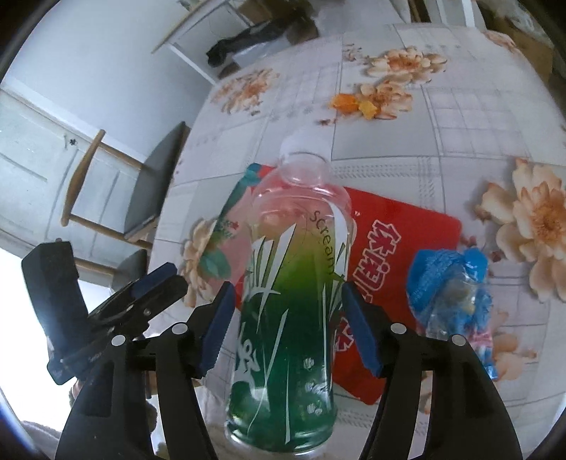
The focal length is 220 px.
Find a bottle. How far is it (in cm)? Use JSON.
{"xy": [279, 408], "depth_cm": 7.9}
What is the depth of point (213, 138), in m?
0.325
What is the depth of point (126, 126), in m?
0.912
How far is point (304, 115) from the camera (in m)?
0.230
